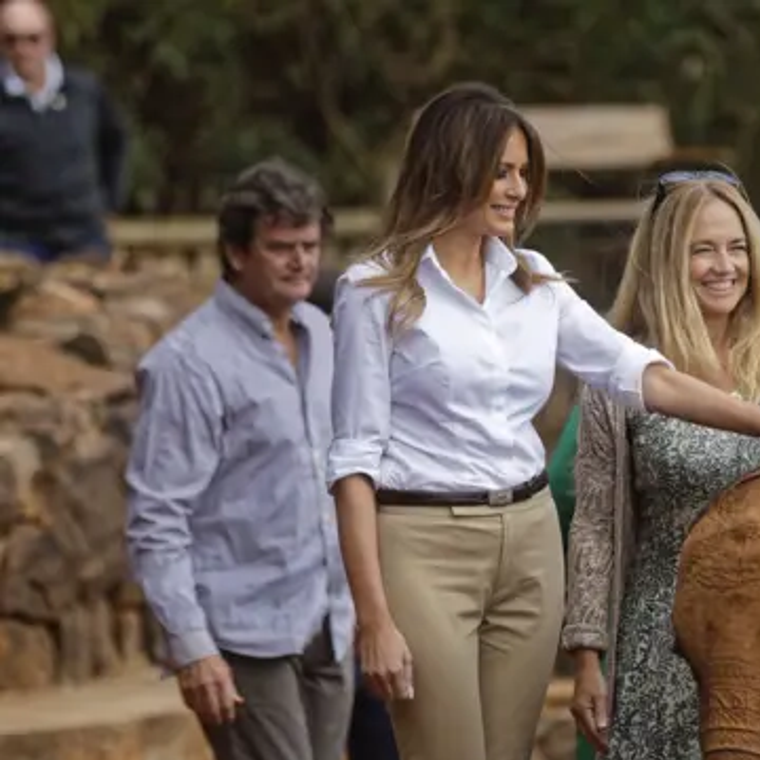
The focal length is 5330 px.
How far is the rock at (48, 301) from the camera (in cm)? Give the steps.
Edge pixels: (7, 309), (100, 304)
Actual size ≈ 34.2 cm
Size in the image = √((100 − 7)² + (309 − 304)²) = 93 px
Distance = focal length × actual size / size in the image = 5330 × 34.2 / 93 = 1960.1 cm
